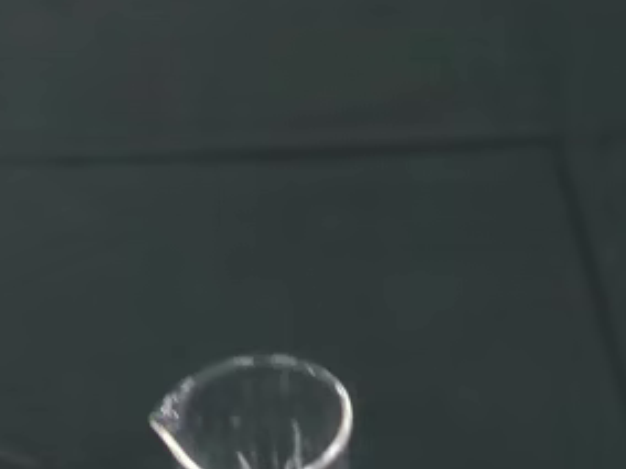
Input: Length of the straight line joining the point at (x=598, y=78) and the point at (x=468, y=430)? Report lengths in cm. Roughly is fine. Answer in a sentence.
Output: The point at (x=468, y=430) lies at a distance from the point at (x=598, y=78) of about 30 centimeters.
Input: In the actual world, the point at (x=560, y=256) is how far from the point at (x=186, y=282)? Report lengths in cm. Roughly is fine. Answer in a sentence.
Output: The Euclidean distance from the point at (x=560, y=256) to the point at (x=186, y=282) measures 19 centimeters.
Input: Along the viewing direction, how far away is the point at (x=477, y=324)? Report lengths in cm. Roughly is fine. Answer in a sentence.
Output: The photo places the point at (x=477, y=324) at a depth of 66 centimeters.
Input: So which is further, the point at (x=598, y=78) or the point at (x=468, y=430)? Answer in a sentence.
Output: Of the point at (x=598, y=78) and the point at (x=468, y=430), the more remote from the camera is the point at (x=598, y=78).
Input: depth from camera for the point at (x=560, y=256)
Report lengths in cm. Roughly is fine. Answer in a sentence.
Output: The point at (x=560, y=256) lies at roughly 70 centimeters from the camera.
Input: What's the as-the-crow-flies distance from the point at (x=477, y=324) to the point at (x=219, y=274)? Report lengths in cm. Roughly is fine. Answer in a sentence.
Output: The actual distance between the point at (x=477, y=324) and the point at (x=219, y=274) is close to 14 centimeters.
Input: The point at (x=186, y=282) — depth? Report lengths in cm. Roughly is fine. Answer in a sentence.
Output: The point at (x=186, y=282) has a depth from the camera of 69 centimeters.
